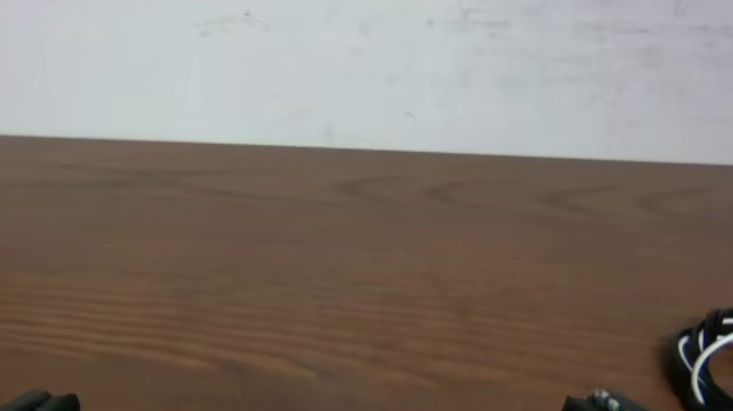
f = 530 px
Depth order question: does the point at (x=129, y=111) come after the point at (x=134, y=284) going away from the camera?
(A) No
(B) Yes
(B)
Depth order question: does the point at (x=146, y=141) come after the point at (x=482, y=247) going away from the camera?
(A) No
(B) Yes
(B)
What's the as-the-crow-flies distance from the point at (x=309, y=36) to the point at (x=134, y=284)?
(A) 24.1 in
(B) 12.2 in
(B)
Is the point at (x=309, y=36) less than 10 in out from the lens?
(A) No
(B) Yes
(A)
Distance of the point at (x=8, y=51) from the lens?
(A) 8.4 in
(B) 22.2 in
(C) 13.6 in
(B)
